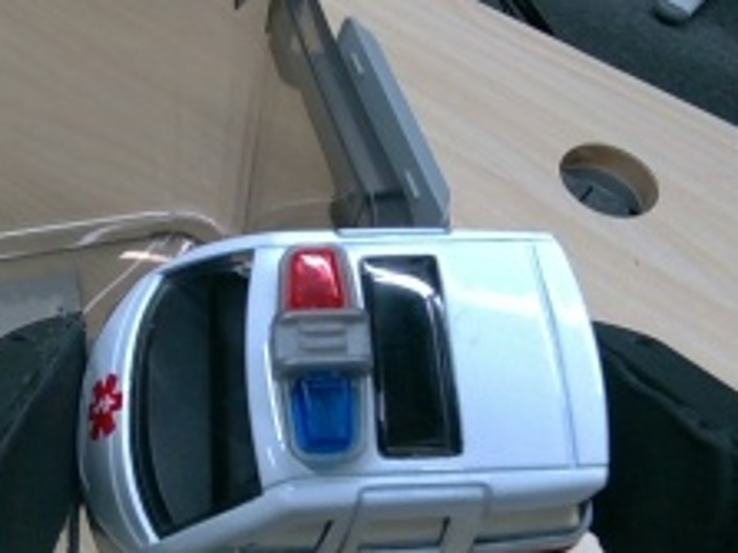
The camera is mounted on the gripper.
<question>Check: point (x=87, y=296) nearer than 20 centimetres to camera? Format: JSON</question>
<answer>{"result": false}</answer>
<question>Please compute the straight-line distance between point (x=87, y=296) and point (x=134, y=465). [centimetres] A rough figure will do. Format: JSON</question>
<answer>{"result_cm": 24}</answer>
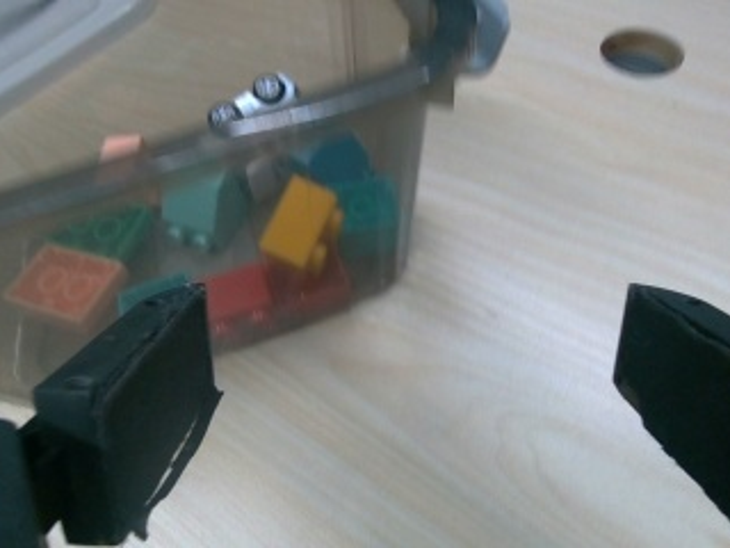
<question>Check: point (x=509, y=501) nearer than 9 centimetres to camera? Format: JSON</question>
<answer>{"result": false}</answer>
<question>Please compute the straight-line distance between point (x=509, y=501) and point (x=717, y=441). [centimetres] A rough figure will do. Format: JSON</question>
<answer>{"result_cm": 13}</answer>
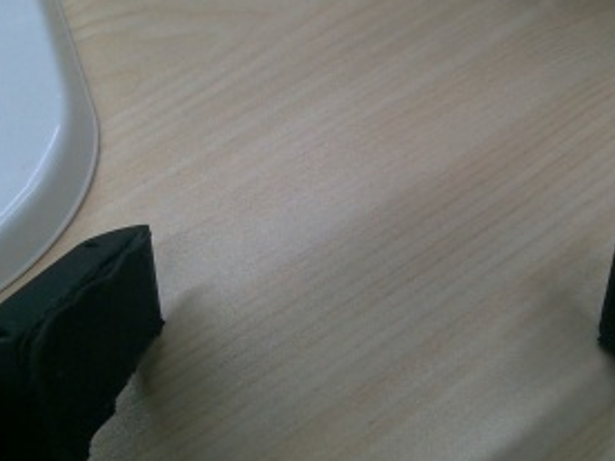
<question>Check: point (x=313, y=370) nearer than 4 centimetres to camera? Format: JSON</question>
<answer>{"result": false}</answer>
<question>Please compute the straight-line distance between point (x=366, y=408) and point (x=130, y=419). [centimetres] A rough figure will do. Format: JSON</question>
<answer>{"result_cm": 5}</answer>
